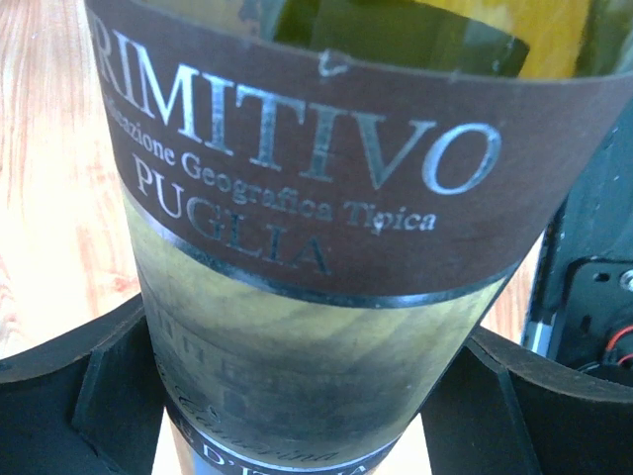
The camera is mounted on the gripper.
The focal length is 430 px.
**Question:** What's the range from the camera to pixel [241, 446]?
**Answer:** About 0.090 m

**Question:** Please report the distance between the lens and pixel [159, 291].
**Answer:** About 0.075 m

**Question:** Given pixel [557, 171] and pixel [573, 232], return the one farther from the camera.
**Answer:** Pixel [573, 232]

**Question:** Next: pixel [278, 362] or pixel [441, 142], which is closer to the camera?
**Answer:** Pixel [441, 142]

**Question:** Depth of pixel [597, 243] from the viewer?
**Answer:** About 0.285 m

